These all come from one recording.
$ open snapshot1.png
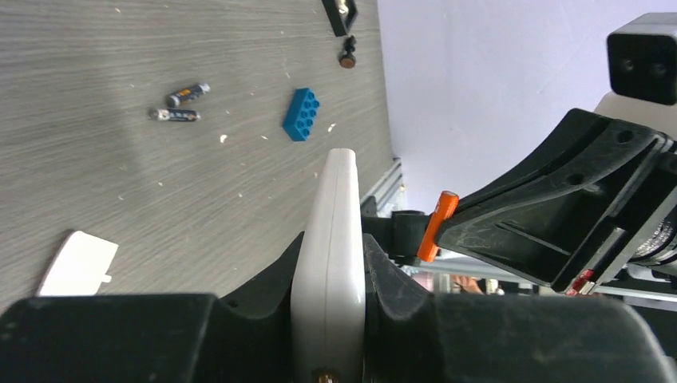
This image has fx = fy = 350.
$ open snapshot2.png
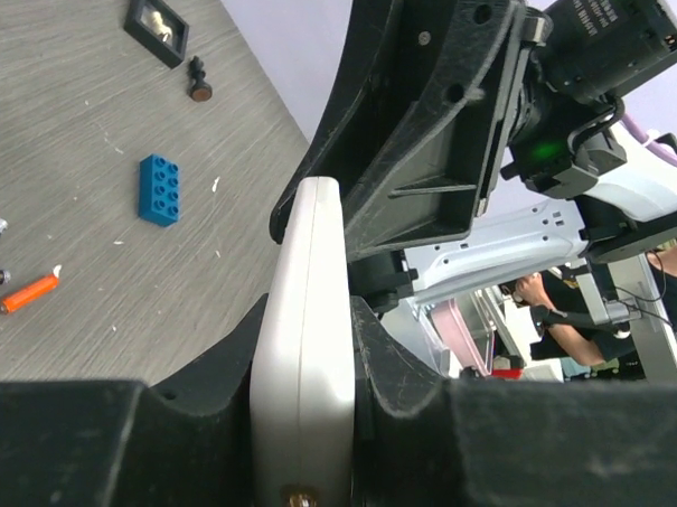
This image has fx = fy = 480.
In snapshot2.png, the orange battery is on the left.
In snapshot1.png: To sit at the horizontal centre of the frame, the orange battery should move left.
